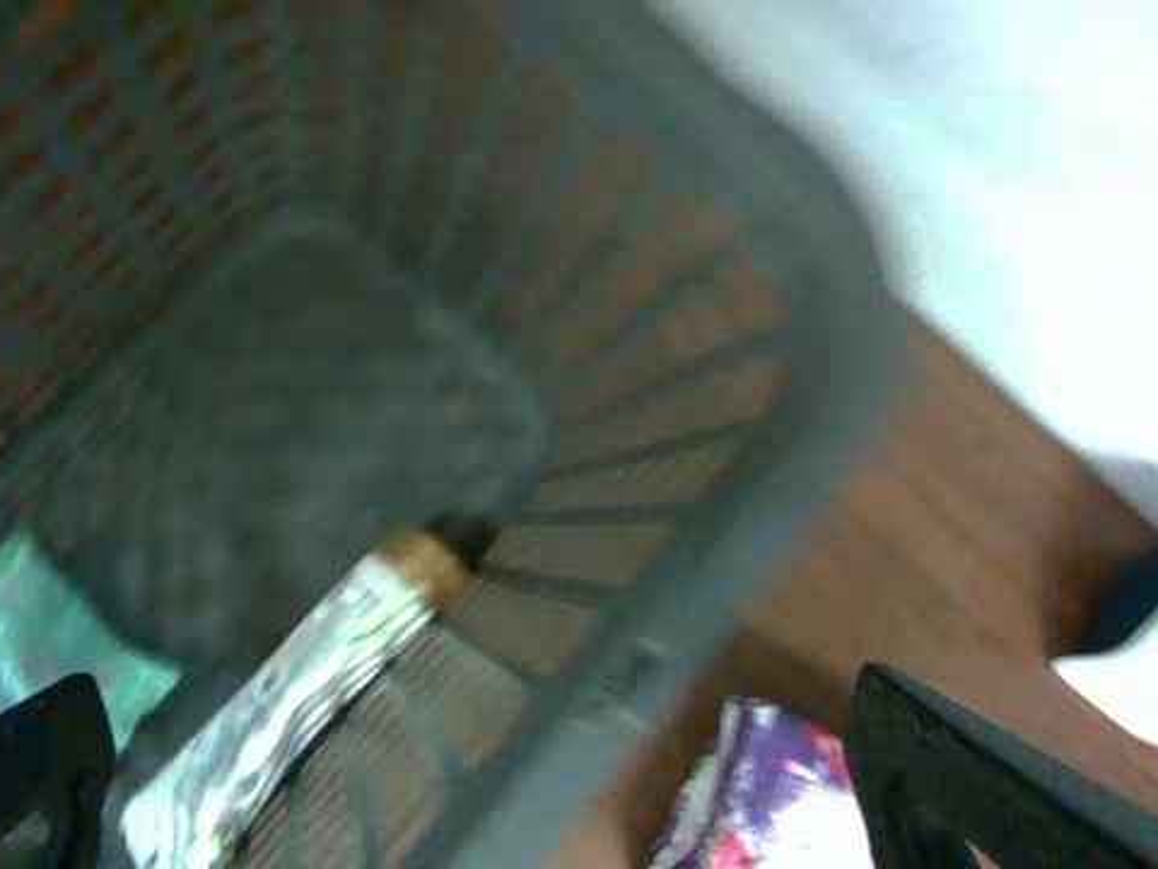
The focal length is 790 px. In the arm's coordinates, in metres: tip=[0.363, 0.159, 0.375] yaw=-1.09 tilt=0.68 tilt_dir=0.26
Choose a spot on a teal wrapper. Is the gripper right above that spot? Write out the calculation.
Teal wrapper: pixel (8, 631)
Where the gripper would land: (379, 624)
Gap right in the picture ~ -0.190 m
Gap up in the picture ~ -0.006 m
Picture right, in the arm's axes = (cos(yaw), sin(yaw)) = (cos(-1.09), sin(-1.09)) = (0.462, -0.887)
Picture up, in the arm's axes = (-sin(yaw), cos(yaw)) = (0.887, 0.462)
Move = gap right * picture right + gap up * picture up = -0.190 * (0.462, -0.887) + (-0.006) * (0.887, 0.462) = (-0.093, 0.166) m
Goal = tip + move = (0.363, 0.159) + (-0.093, 0.166) = (0.270, 0.325) m
Distance to move = sqrt((-0.093)**2 + 0.166**2) = 0.190 m
Lined up (within 0.02 m)? 0.190 >= 0.02, so no
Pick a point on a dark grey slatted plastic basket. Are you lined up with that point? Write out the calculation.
Dark grey slatted plastic basket: pixel (218, 286)
Where the gripper would land: (379, 624)
Gap right in the picture ~ -0.098 m
Gap up in the picture ~ 0.192 m
Picture right, in the arm's axes = (cos(yaw), sin(yaw)) = (cos(-1.09), sin(-1.09)) = (0.462, -0.887)
Picture up, in the arm's axes = (-sin(yaw), cos(yaw)) = (0.887, 0.462)
Move = gap right * picture right + gap up * picture up = -0.098 * (0.462, -0.887) + 0.192 * (0.887, 0.462) = (0.125, 0.176) m
Goal = tip + move = (0.363, 0.159) + (0.125, 0.176) = (0.488, 0.335) m
Distance to move = sqrt(0.125**2 + 0.176**2) = 0.216 m
Lined up (within 0.02 m)? 0.216 >= 0.02, so no
